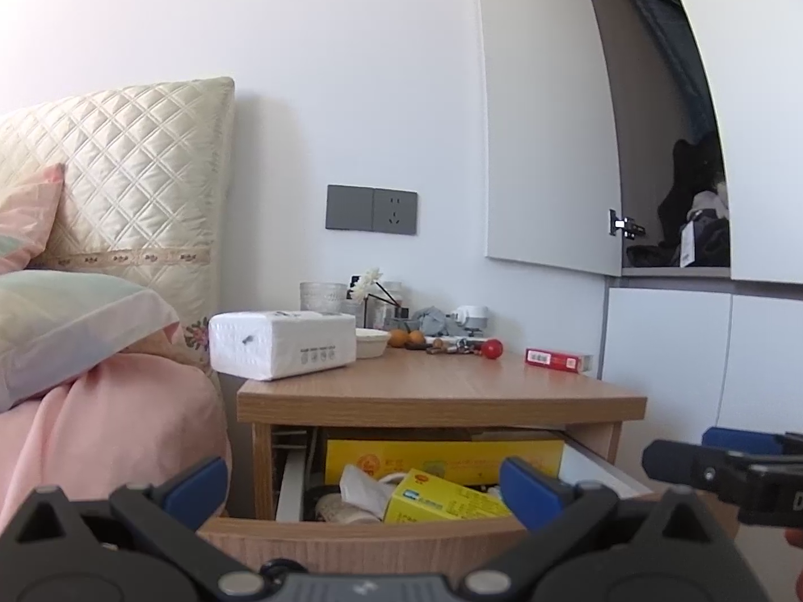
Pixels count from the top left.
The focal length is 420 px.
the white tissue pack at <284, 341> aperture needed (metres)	0.058
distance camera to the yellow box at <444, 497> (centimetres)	31.6
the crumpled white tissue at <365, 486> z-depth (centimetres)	34.5
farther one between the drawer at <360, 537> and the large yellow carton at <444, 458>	large yellow carton
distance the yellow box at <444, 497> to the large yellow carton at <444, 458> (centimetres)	9.3
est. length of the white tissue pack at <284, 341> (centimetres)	15.6
